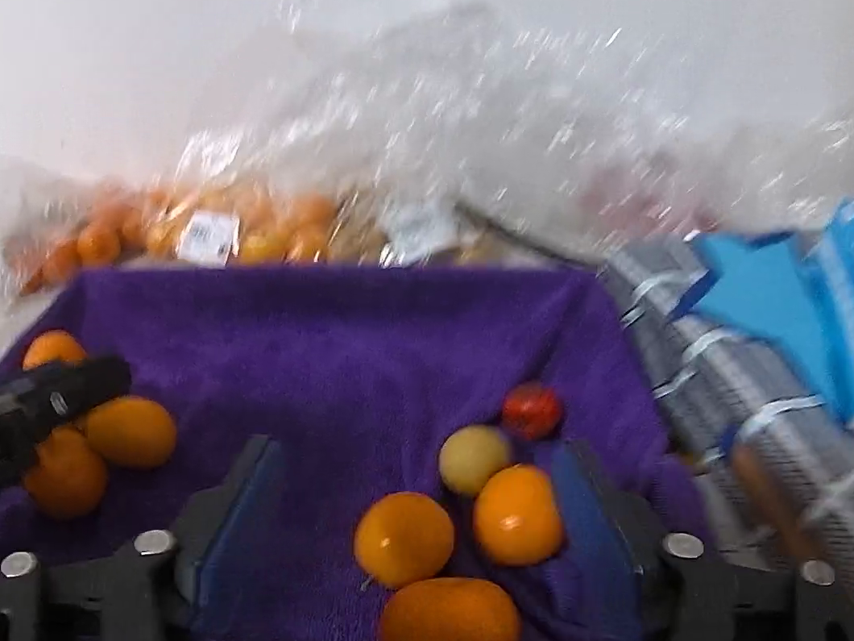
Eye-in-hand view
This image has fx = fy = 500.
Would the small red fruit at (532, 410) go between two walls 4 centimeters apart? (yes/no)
yes

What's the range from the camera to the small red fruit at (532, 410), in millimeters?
Around 201 millimeters.

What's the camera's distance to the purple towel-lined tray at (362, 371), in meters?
0.247 meters or so.

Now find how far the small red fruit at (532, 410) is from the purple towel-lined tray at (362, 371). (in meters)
I get 0.089 meters.

